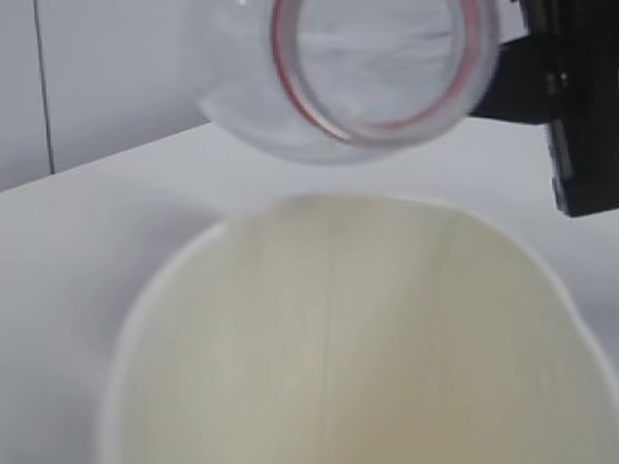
Prompt: For this image, determine the depth of the surface at (133, 2). Report lengths in cm. No need to be exact. Say it as you would aloud.
Response: Forty-five centimetres

Prompt: Along the viewing direction, how far away is the surface at (151, 170) (cm)? No need to be exact. Say it as you would aloud.
Response: Forty-four centimetres

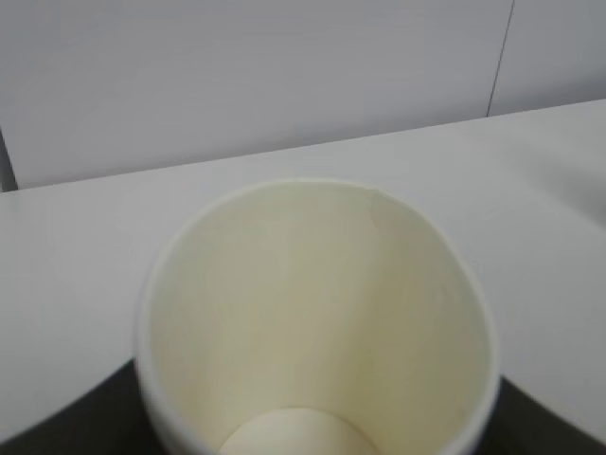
Prompt: For this image, determine the depth of the surface at (365, 136). Report lengths in cm. No need to be exact. Say it as you would aloud.
Response: Thirty-nine centimetres

Prompt: Along the viewing direction, how far away is the surface at (54, 52) (cm)? No need to be exact. Say it as you would aloud.
Response: Twenty-six centimetres

